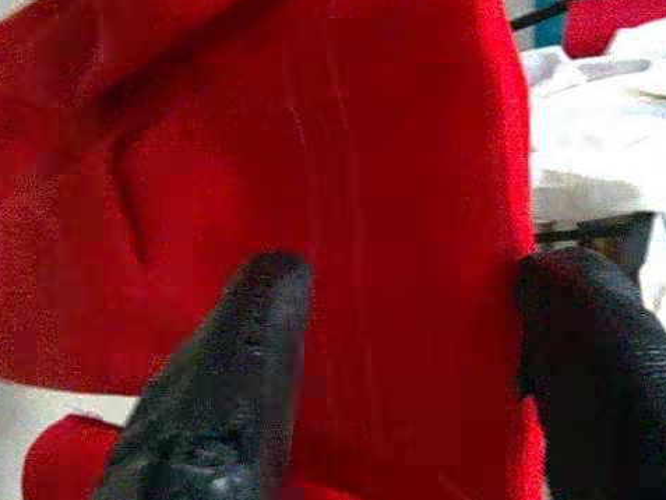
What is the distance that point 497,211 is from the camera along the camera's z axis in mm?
101

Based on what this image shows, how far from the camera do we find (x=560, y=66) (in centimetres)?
45.5

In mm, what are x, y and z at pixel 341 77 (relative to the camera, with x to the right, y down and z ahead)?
(2, -40, 130)

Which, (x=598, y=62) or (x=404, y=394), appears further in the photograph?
(x=598, y=62)

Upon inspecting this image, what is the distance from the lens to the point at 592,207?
0.415 m

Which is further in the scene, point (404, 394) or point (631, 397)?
point (404, 394)

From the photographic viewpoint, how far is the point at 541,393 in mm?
81

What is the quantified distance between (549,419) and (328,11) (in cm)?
10.3

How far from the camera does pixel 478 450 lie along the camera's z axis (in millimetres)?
103

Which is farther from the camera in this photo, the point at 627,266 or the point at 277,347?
the point at 627,266

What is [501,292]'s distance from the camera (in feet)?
0.323

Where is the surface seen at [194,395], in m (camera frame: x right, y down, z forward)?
(-0.015, 0.016, 0.064)

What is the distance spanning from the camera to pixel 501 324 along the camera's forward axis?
0.323 ft

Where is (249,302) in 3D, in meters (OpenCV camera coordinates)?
(-0.011, 0.007, 0.079)

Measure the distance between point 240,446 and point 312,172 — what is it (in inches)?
3.30

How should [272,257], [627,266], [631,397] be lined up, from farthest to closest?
[627,266], [272,257], [631,397]

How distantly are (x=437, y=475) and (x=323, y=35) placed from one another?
10.1cm

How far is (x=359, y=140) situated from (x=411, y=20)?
2.7 centimetres

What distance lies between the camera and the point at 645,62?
0.417 m

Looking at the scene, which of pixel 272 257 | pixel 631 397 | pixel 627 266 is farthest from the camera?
pixel 627 266

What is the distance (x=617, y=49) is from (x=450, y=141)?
44.2 centimetres

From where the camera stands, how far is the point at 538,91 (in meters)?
0.462
